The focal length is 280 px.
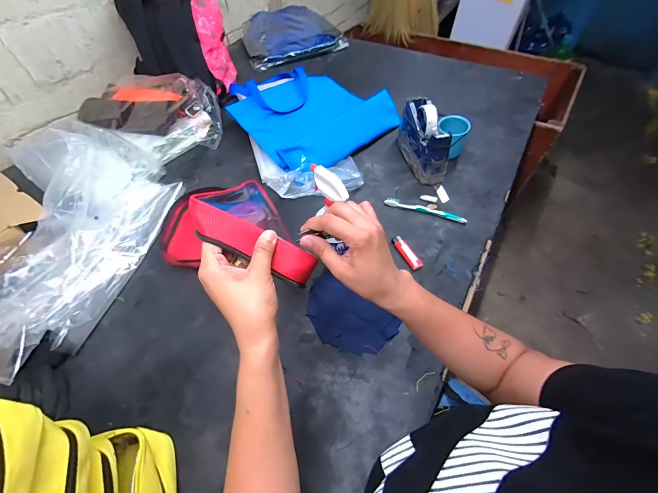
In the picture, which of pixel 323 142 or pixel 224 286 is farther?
pixel 323 142

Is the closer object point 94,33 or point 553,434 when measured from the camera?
point 553,434

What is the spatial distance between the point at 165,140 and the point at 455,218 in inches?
30.19

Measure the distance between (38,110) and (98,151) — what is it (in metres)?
0.399

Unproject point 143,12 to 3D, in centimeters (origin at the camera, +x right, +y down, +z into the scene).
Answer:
(-50.4, -63.8, 76.5)

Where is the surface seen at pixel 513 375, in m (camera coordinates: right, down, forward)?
(0.204, 0.142, 0.311)

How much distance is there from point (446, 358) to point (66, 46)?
124.1cm

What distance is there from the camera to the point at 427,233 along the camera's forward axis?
0.612m

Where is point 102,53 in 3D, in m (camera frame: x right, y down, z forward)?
(-0.706, -0.601, 0.876)

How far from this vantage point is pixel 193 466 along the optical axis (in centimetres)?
40.4

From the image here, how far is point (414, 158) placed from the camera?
2.286 feet

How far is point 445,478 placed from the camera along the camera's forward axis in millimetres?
223

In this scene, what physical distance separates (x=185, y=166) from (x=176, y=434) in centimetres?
62.7

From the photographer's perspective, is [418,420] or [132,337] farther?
[132,337]

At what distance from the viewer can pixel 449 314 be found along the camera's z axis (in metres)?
0.334

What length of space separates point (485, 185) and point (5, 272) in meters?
1.046

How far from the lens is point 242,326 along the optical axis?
0.253 m

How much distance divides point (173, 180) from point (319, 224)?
24.51 inches

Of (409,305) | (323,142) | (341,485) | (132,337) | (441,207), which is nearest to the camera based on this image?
(409,305)

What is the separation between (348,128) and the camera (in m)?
0.813

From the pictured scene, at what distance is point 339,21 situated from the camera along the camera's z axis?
1707 millimetres

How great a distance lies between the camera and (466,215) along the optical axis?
631mm

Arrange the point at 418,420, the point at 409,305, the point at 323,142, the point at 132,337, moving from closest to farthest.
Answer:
the point at 409,305 < the point at 418,420 < the point at 132,337 < the point at 323,142
